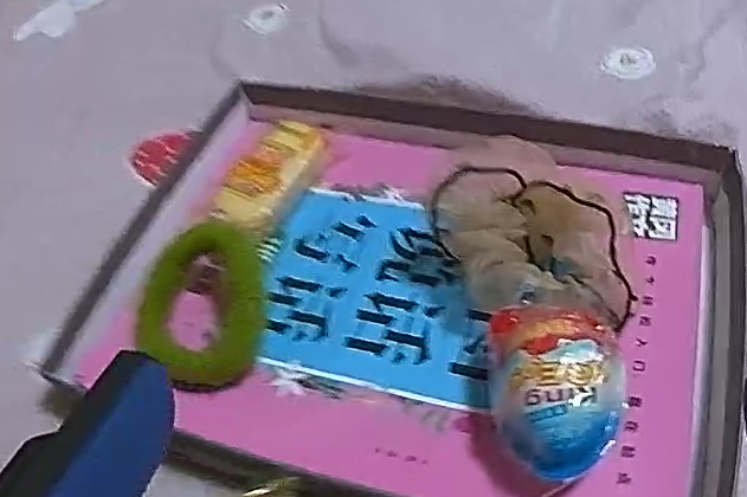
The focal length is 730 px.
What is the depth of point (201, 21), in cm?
54.6
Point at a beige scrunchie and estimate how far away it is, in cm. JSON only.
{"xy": [528, 230], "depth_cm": 33.5}
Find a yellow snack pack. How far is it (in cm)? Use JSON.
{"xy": [270, 179], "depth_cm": 38.3}
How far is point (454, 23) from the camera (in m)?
0.53
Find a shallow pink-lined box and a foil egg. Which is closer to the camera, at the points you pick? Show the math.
Shallow pink-lined box: pixel (717, 354), depth ≈ 31.2 cm
Foil egg: pixel (552, 395), depth ≈ 25.9 cm
Depths: 25.9 < 31.2
Closer to the camera: foil egg
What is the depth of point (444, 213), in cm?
33.4
